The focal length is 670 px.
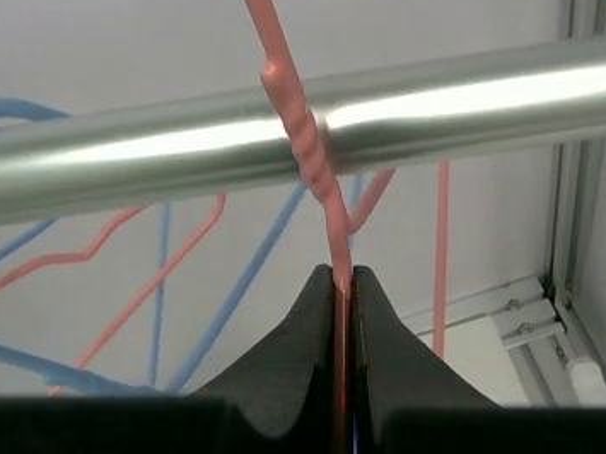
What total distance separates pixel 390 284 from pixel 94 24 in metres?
0.369

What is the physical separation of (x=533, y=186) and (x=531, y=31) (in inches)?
6.71

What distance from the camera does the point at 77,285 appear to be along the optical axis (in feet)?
1.836

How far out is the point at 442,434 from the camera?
3.4cm

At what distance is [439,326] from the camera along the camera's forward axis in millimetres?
673

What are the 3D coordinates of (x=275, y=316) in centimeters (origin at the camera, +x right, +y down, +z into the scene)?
(-2.5, 8.5, 64.5)

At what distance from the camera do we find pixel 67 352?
624 millimetres

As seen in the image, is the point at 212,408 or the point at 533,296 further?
the point at 533,296

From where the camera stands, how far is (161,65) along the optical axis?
423 mm

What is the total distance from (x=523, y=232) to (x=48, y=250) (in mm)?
421

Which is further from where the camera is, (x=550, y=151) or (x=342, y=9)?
(x=550, y=151)

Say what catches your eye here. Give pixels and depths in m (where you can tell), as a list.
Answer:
- pink hanger (301,118)
- metal rod (518,93): 0.116 m

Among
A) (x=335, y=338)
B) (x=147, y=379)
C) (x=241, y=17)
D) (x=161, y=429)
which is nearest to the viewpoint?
(x=161, y=429)

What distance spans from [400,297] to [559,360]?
165 millimetres

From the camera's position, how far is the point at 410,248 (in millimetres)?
612

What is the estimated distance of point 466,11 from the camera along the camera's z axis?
43.4 centimetres

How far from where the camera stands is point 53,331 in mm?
597

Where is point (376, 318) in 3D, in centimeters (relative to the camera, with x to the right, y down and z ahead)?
(1.2, 1.5, 11.0)
